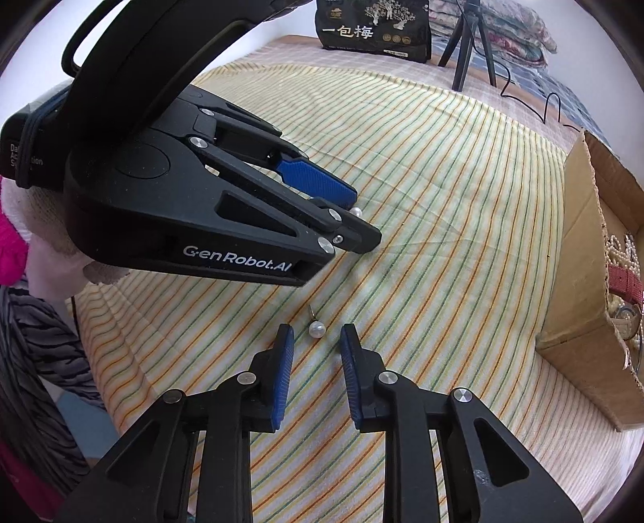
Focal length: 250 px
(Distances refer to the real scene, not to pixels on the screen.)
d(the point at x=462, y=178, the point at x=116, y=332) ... 0.295m
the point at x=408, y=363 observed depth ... 0.113m
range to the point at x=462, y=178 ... 0.162m
